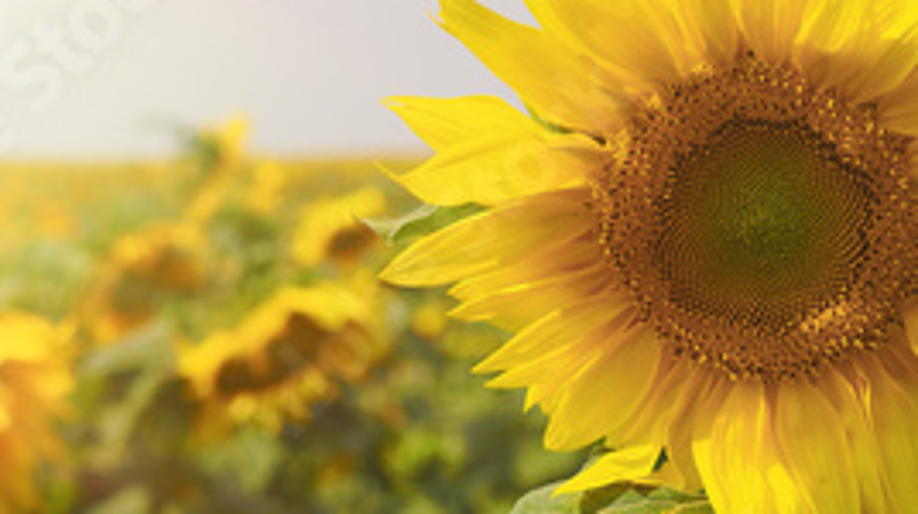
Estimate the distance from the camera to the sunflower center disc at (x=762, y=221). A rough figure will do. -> The camera is 21 inches from the sunflower center disc at (x=762, y=221).
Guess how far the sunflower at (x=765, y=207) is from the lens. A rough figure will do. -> Maybe 21 inches.
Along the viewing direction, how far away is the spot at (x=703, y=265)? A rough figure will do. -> Somewhere near 21 inches.
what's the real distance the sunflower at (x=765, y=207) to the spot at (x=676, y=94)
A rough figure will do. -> They're about 2 inches apart.
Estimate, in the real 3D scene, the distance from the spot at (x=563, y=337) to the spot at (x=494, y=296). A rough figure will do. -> Approximately 1 inch.
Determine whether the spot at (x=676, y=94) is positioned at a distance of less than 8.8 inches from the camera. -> No
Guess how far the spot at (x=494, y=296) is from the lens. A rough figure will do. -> Its depth is about 20 inches.
